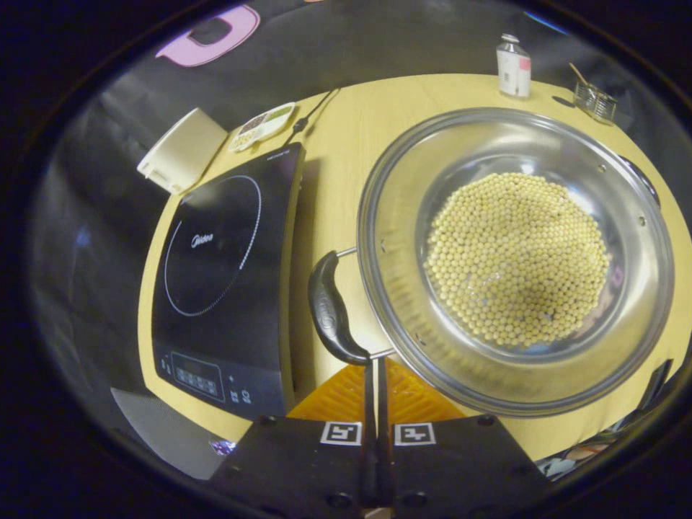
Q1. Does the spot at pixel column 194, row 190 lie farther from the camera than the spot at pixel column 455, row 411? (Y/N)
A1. Y

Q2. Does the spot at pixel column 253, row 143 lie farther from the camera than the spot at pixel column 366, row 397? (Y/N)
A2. Y

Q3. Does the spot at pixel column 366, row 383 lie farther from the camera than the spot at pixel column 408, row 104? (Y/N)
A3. N

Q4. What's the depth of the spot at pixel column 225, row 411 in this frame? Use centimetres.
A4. 16.5

